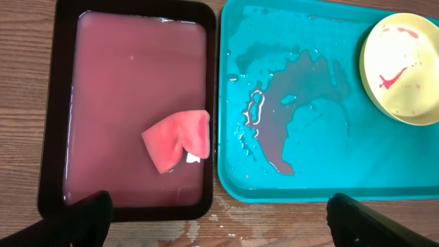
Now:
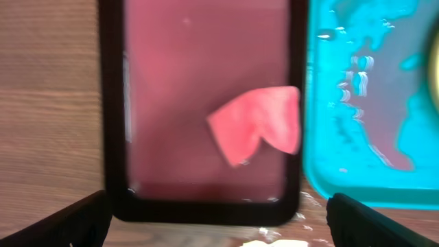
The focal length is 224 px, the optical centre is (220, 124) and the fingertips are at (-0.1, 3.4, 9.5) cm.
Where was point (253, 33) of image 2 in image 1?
[179, 71]
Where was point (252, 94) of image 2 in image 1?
[176, 115]
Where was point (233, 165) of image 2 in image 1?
[161, 172]
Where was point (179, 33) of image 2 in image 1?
[122, 67]
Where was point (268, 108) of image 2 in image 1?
[187, 125]
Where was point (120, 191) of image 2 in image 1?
[54, 201]
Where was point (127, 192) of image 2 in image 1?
[62, 202]
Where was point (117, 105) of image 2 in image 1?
[62, 122]
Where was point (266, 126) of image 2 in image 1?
[185, 139]
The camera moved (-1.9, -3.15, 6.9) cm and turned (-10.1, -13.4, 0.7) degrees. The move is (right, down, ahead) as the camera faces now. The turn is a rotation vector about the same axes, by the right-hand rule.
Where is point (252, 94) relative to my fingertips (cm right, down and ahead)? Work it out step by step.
Match in image 1: (176, 115)
Lens distortion: small
With the camera's turn undone = (176, 115) rotated by (10.1, 13.4, -0.7) degrees = (228, 75)
Parallax in x = 228 - 252 = -24 px
Pixels from centre = 228 - 220 = 8 px
Depth = (focal length * move right - pixels from centre * move ahead) / parallax = (224 * (-1.9) - 8 * 6.9) / (-24) = (-425.6 - 55.2) / (-24) = -480.8 / (-24) = 20.0 cm
Right of the camera = (x - centre x) * depth / focal length = (252 - 220) * 20.0 / 224 = 2.9 cm
Down from the camera = (y - centre y) * depth / focal length = (94 - 124) * 20.0 / 224 = -2.7 cm
From the fingertips = (right, down, depth) - fingertips = (2.9, -2.7, 20.0) - (-0.1, 3.4, 9.5) = (3.0, -6.1, 10.5) cm
Between the fingers? no
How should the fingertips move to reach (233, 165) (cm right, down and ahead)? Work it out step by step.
Match in image 1: (161, 172)
Lens distortion: small
With the camera's turn undone = (161, 172) rotated by (10.1, 13.4, -0.7) degrees = (216, 131)
Parallax in y = 131 - 165 = -34 px
Pixels from centre = 131 - 124 = 7 px
Depth = (focal length * move down - pixels from centre * move ahead) / parallax = (224 * (-3.15) - 7 * 6.9) / (-34) = (-705.6 - 48.3) / (-34) = -753.9 / (-34) = 22.2 cm
Right of the camera = (x - centre x) * depth / focal length = (233 - 220) * 22.2 / 224 = 1.3 cm
Down from the camera = (y - centre y) * depth / focal length = (165 - 124) * 22.2 / 224 = 4.1 cm
From the fingertips = (right, down, depth) - fingertips = (1.3, 4.1, 22.2) - (-0.1, 3.4, 9.5) = (1.4, 0.7, 12.7) cm
Between the fingers? no
